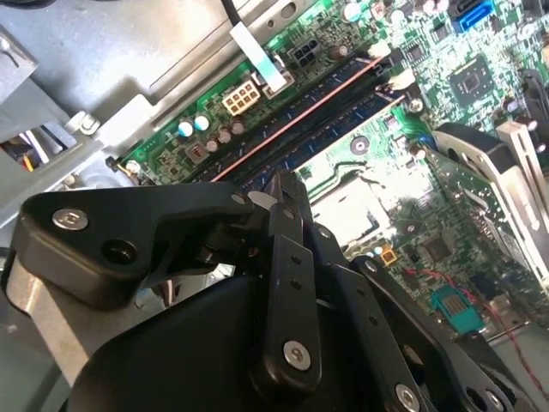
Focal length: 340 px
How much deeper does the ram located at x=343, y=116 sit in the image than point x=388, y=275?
The ram located at x=343, y=116 sits 67 mm further back.
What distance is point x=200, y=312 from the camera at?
It's about 71 mm away.
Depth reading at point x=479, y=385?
The depth is 81 mm.
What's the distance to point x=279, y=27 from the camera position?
The camera is 183 mm from point x=279, y=27.
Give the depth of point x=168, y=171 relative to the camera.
About 208 mm from the camera.
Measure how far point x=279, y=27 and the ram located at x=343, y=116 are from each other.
Looks like 60 mm.
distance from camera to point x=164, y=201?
That's 90 mm.
